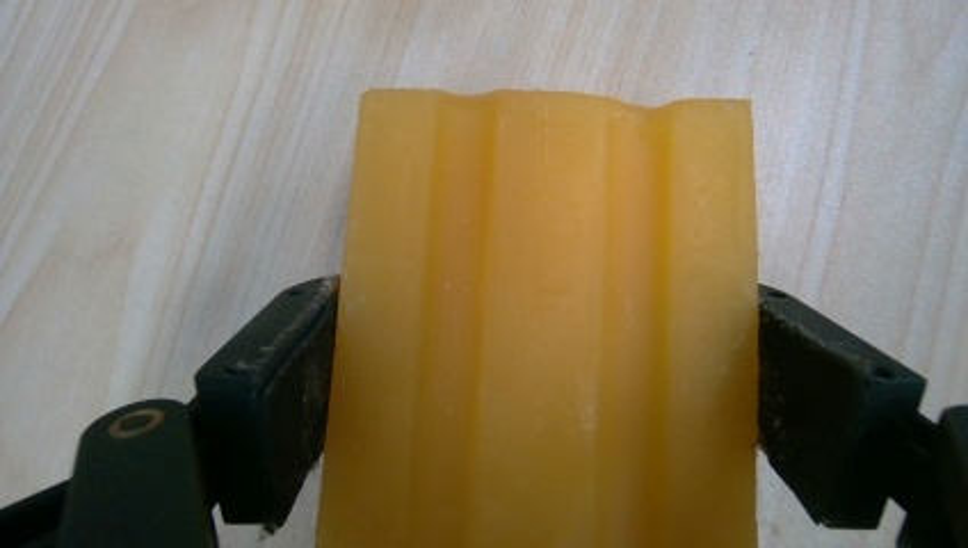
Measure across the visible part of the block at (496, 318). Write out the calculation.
Actual size: about 6.3 cm
Endpoints: (341, 318), (756, 318)
Apparent size = 756 - 341 = 415 px
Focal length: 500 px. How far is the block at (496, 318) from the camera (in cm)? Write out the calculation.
Distance from the camera = focal length * actual size / apparent size = 500 * 6.3 / 415 = 7.6 cm
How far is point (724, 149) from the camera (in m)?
0.08
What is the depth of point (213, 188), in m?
0.12
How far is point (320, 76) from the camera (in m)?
0.12
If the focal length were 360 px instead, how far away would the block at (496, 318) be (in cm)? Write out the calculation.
Distance from the camera = focal length * actual size / apparent size = 360 * 6.3 / 415 = 5.5 cm
